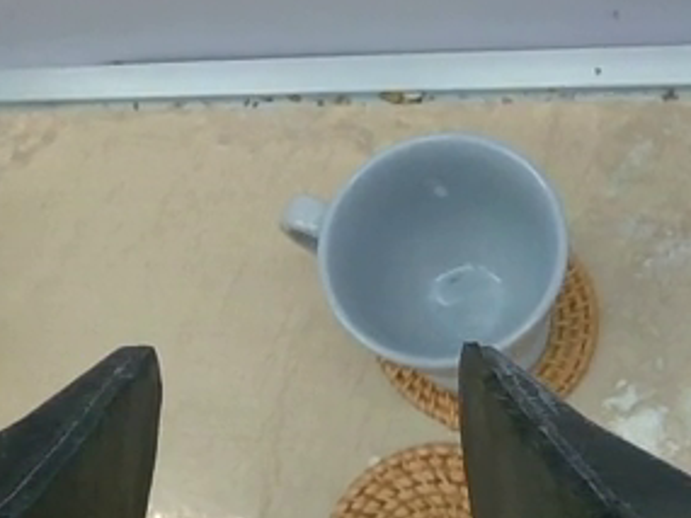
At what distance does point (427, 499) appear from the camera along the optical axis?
401mm

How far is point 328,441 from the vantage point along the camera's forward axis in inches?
16.69

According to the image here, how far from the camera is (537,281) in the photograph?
345 mm

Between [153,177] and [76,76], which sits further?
[76,76]

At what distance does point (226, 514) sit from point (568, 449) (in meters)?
0.346

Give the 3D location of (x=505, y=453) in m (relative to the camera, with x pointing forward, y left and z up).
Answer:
(0.111, -0.018, -0.022)

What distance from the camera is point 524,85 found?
470mm

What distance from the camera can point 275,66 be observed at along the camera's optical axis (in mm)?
506

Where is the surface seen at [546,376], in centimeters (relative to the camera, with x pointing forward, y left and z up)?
(40.4, -8.4, -4.9)

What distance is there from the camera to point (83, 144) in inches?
19.92

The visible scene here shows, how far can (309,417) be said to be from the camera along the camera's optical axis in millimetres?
430

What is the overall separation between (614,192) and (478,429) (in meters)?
0.322

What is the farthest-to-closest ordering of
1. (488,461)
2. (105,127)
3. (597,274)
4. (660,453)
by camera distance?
(105,127), (597,274), (660,453), (488,461)

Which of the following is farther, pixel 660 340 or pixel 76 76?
pixel 76 76

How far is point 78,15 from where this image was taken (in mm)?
499

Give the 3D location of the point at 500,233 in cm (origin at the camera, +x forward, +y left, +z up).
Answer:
(37.2, -6.0, 1.0)

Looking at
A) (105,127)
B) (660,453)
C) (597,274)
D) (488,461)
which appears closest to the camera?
(488,461)

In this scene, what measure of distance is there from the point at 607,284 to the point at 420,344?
0.333 feet

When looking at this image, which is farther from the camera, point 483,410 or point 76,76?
point 76,76

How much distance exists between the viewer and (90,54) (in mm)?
534

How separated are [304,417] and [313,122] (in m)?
0.148

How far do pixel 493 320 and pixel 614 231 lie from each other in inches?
2.96
